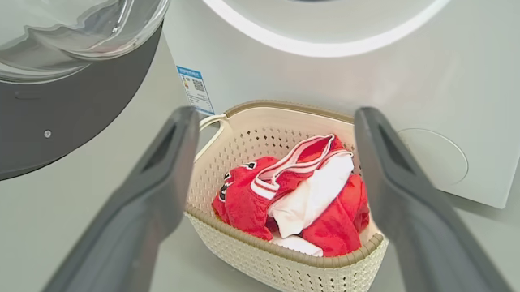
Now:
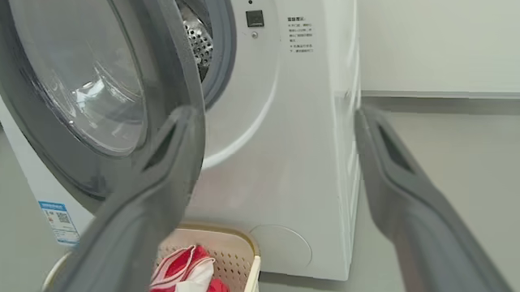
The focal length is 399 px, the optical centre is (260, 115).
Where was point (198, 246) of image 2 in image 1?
[336, 138]
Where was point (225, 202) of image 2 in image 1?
[369, 96]
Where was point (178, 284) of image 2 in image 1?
[315, 171]
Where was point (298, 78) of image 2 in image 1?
out of view
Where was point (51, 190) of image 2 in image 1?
[184, 59]
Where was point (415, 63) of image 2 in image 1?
out of view
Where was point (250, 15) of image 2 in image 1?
out of view
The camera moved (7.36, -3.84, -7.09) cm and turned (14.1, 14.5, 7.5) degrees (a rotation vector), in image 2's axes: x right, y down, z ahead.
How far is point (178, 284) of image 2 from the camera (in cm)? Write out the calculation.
Same point in image 1: (315, 171)
Lens distortion: small
With the camera's turn undone = (315, 171) rotated by (-14.1, -14.5, -7.5) degrees = (228, 275)
Shift in x = 228 - 178 = 50 px
Pixels from centre = 228 - 260 = -32 px
Depth = (focal length * move right - pixels from centre * move ahead) / shift = (399 * 7.36 - (-32) * (-7.09)) / 50 = (2936.64 - 226.88) / 50 = 2709.76 / 50 = 54.2 cm
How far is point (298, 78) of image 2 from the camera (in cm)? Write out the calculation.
Same point in image 1: out of view, so can't triangulate
Estimated depth: about 51.2 cm
